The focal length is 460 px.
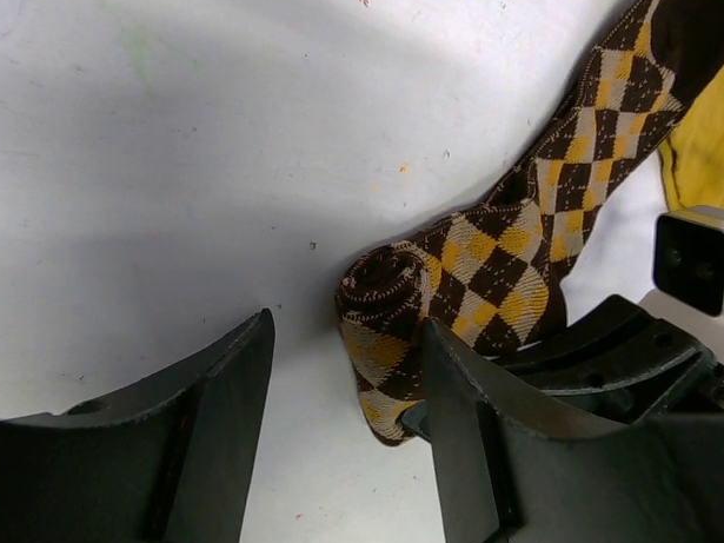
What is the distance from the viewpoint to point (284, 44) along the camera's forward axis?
126 millimetres

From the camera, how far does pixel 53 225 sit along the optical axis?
4.30 inches

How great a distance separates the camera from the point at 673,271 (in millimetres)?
220

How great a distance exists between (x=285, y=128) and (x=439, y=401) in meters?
0.087

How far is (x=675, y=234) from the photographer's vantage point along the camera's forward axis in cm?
21.5

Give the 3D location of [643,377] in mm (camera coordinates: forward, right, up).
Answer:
(177, 109, -41)

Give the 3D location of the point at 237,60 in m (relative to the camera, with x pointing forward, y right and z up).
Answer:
(0.120, -0.033, 0.055)

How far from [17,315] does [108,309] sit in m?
0.020

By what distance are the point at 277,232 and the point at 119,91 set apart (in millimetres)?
58

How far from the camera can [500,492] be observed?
0.063 m

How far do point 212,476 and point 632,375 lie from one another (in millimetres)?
161

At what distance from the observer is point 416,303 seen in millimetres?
159

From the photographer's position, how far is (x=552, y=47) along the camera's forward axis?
192 millimetres

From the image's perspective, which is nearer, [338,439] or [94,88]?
[94,88]

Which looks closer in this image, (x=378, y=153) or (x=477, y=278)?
(x=378, y=153)

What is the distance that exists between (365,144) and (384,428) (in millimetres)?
110

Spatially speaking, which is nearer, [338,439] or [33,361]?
[33,361]

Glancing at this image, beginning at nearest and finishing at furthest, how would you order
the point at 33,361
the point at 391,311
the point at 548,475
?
the point at 548,475 < the point at 33,361 < the point at 391,311

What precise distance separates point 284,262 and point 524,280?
0.355 feet

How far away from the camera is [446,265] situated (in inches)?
7.26

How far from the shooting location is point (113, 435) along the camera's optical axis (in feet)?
0.188

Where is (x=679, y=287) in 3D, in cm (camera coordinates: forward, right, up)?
(21.9, 15.3, -0.8)

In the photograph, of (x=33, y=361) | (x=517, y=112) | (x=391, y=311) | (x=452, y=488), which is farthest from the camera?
(x=517, y=112)
